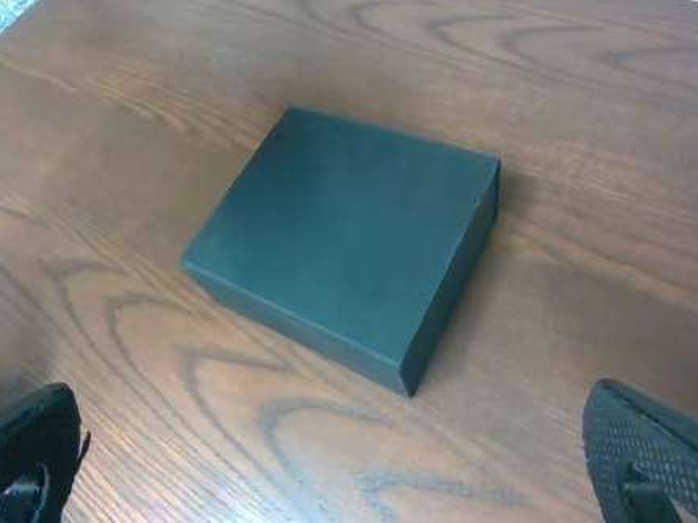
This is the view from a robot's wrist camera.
The container seen at (353, 243) is located 30.0 cm from the end effector's fingertips.
